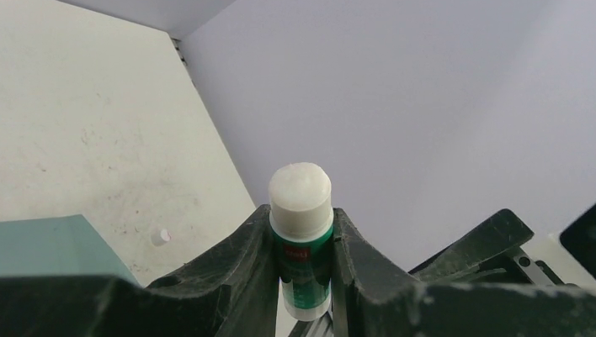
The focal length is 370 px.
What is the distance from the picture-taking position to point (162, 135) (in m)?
0.672

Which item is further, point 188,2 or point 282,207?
point 188,2

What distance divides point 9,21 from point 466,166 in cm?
80.4

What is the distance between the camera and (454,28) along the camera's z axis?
2.368 ft

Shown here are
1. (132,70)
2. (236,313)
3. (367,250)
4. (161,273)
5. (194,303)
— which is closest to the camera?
(194,303)

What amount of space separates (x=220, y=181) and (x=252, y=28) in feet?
1.186

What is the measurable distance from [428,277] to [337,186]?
2.128 feet

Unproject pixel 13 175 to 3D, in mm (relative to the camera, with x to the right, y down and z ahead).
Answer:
(-320, 8, 422)

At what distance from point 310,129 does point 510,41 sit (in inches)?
17.55

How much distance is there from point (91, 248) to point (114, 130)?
7.88 inches

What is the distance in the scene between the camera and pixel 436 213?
0.777 metres

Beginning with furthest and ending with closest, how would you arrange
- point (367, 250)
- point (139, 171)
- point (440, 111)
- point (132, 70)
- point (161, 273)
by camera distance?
point (440, 111) → point (132, 70) → point (139, 171) → point (161, 273) → point (367, 250)

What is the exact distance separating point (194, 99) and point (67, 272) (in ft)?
1.581

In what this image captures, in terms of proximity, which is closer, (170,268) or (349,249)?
(349,249)

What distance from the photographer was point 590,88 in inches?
26.39

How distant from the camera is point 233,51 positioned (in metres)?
0.867

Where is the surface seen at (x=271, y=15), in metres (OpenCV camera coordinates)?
(-0.058, -0.345, 0.828)

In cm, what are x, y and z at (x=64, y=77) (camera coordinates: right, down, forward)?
(-33.7, -13.1, 54.1)

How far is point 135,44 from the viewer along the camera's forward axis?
720mm

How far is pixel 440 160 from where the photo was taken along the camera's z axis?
762mm

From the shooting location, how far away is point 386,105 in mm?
779

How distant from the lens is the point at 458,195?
2.496 ft
